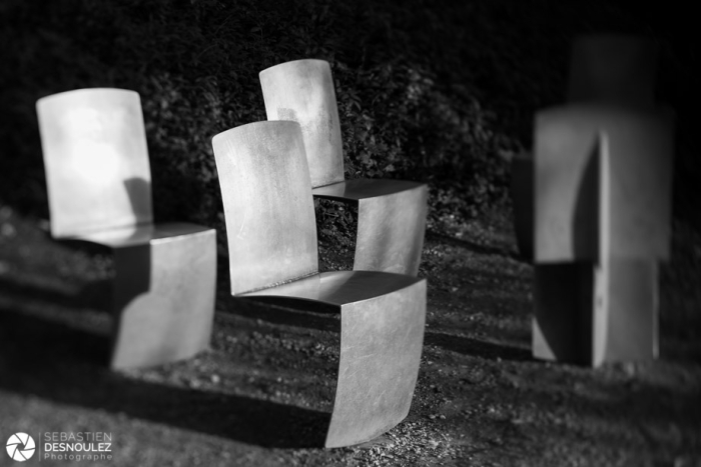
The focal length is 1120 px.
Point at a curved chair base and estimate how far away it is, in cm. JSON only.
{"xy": [368, 345], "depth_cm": 330.6}
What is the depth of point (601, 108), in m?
2.63
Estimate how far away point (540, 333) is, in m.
2.85
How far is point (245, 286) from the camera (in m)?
3.49
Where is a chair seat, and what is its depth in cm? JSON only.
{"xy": [338, 287], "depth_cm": 340.1}
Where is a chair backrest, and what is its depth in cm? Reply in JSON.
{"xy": [266, 205], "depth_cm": 351.1}
